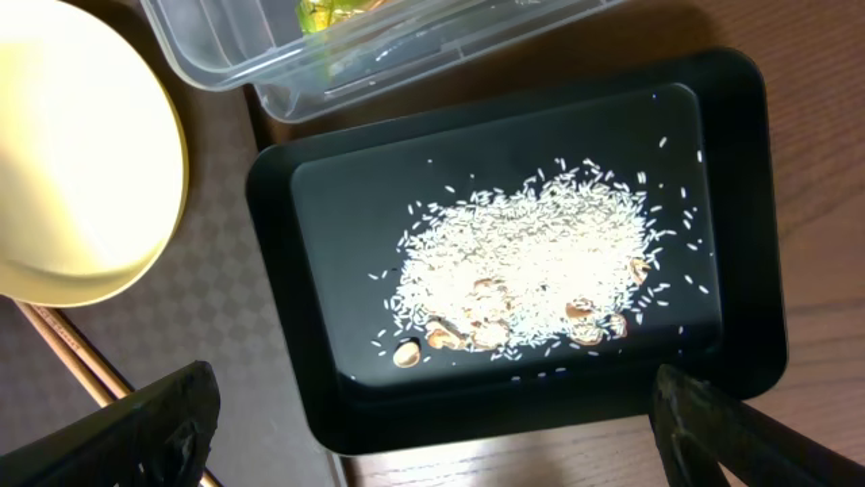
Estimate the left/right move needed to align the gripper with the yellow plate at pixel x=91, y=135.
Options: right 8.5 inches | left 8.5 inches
left 8.5 inches
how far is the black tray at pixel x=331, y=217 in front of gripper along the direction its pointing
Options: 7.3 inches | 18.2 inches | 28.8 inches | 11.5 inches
7.3 inches
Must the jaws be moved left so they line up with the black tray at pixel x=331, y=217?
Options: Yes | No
Yes
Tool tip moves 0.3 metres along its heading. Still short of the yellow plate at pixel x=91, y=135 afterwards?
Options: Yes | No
No
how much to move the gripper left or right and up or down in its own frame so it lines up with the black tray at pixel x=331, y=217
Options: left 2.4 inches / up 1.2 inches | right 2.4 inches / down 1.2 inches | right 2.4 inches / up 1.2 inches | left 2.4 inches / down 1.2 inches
left 2.4 inches / down 1.2 inches
